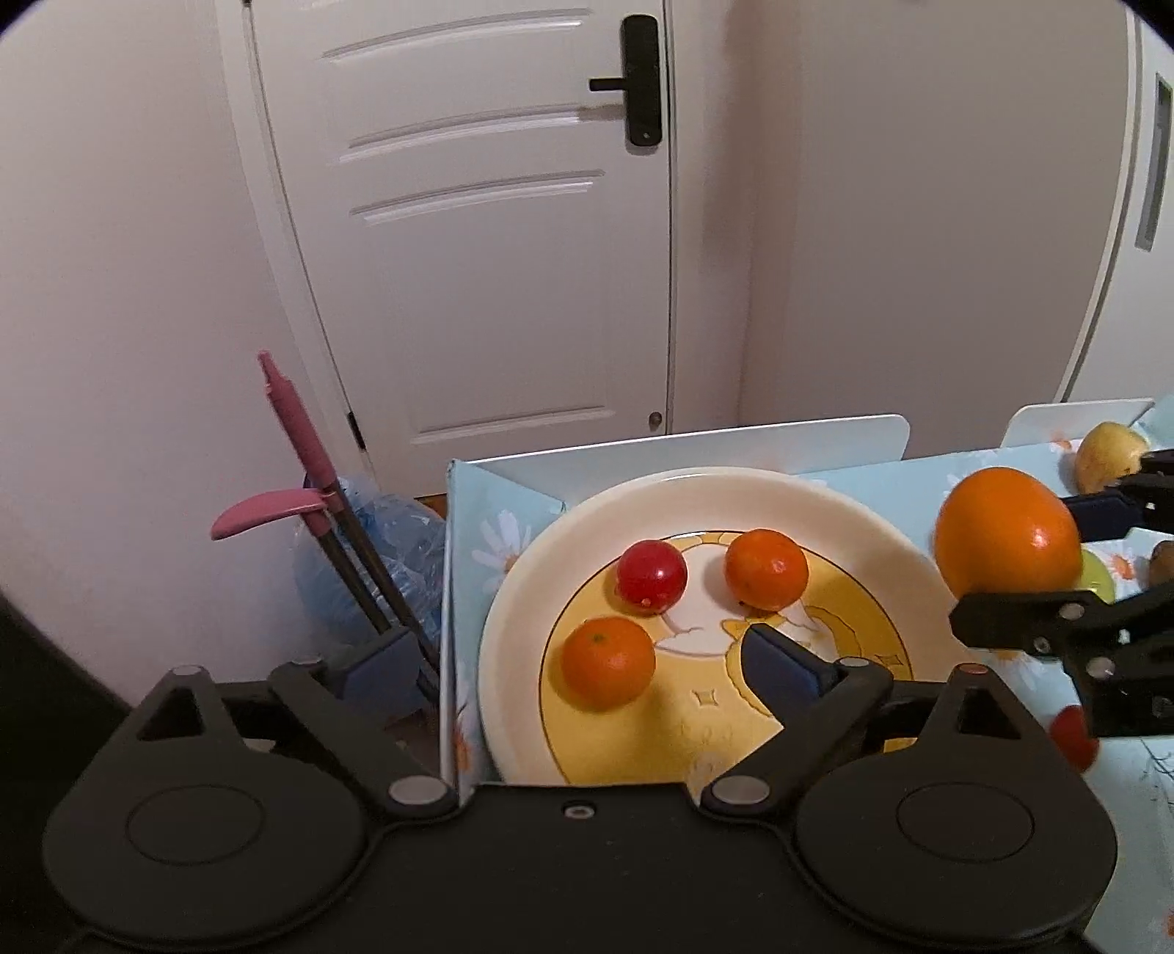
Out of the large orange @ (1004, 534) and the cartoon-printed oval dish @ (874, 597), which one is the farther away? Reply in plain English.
That would be the cartoon-printed oval dish.
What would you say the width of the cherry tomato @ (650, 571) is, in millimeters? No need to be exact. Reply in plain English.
31 mm wide.
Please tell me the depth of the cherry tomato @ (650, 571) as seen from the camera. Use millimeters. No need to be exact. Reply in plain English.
228 mm or so.
